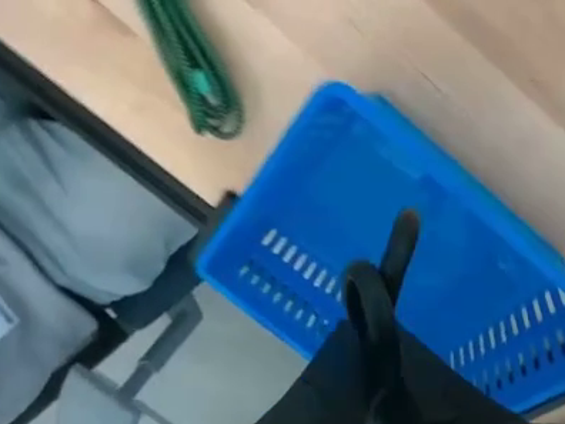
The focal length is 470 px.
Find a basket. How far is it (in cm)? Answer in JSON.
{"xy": [481, 309], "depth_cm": 24.8}
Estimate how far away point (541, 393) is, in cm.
19.6
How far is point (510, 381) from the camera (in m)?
0.217
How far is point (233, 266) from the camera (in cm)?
22.5
